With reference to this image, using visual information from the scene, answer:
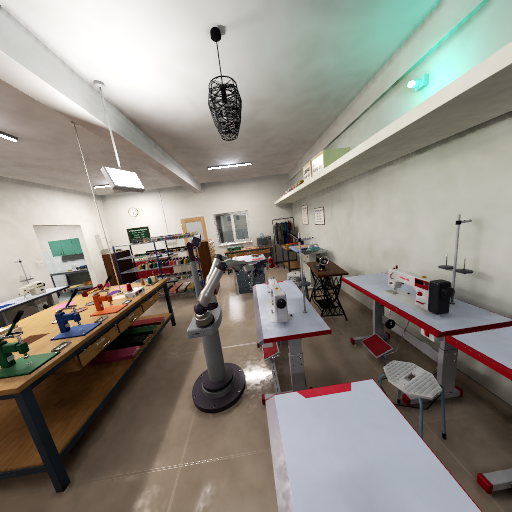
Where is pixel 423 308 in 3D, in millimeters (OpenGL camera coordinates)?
(1344, -421, -1466)

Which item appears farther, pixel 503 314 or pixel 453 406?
pixel 453 406

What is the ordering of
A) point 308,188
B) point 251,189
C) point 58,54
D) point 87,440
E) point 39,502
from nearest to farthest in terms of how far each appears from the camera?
1. point 39,502
2. point 58,54
3. point 87,440
4. point 308,188
5. point 251,189

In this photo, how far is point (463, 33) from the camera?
1.302 meters

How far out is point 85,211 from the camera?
17.200 feet

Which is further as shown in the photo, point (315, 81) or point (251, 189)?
point (251, 189)

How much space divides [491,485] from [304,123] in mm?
3927

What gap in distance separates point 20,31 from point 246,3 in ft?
4.824

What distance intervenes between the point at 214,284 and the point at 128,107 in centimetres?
228.9

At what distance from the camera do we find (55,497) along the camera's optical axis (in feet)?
3.964

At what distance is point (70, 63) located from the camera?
1.484 m

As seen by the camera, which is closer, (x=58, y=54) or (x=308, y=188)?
(x=58, y=54)

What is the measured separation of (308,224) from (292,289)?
126.39 inches

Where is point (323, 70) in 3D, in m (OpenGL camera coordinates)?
(0.699, 1.921, -1.891)

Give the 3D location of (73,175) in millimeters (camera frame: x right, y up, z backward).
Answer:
(-3907, 1724, -3911)

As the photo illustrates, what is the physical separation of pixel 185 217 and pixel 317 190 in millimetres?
4332

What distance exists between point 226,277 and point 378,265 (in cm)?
422.0

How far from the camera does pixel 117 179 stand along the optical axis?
175.7 centimetres

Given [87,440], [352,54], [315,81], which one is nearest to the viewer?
[87,440]

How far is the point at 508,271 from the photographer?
123.6 centimetres

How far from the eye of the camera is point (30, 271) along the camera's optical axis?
12.282 ft

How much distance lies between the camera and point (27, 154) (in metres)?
2.813

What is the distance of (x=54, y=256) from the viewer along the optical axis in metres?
5.855
